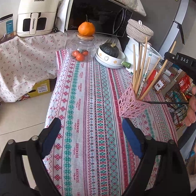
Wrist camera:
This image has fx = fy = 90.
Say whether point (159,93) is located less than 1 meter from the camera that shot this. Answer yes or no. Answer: yes
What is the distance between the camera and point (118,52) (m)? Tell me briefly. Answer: I'd say 0.422 meters.
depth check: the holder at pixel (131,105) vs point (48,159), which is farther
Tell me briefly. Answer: The holder at pixel (131,105), by depth.
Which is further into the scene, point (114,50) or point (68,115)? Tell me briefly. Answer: Point (114,50) is farther.
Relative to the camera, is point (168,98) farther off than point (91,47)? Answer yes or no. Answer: yes
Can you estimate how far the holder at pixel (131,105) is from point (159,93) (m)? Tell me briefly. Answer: 0.370 meters or so.
